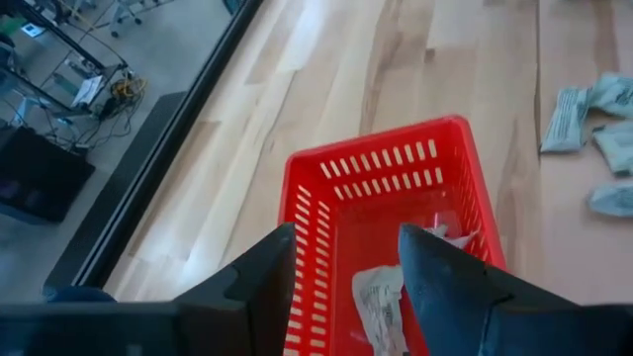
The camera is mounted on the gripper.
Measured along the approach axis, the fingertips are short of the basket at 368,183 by 0.110 metres.
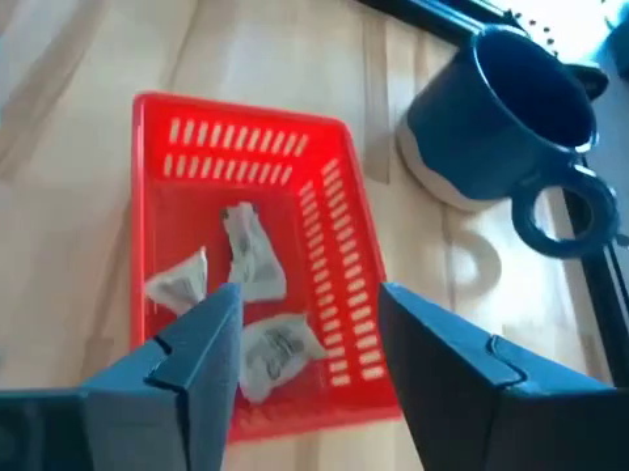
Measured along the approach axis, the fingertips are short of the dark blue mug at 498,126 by 0.165 metres.
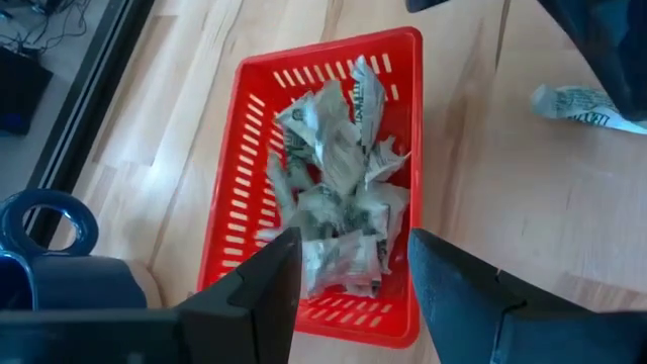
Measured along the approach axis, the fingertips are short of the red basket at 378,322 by 0.024 metres.
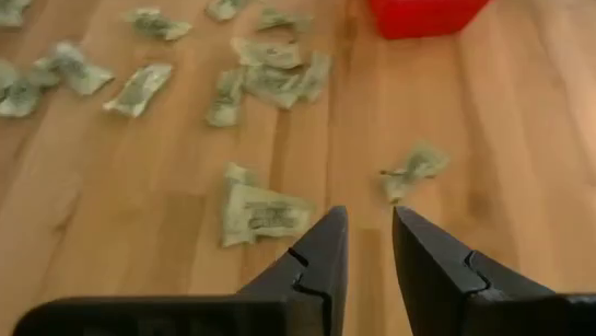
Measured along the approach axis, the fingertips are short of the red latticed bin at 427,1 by 0.235 metres.
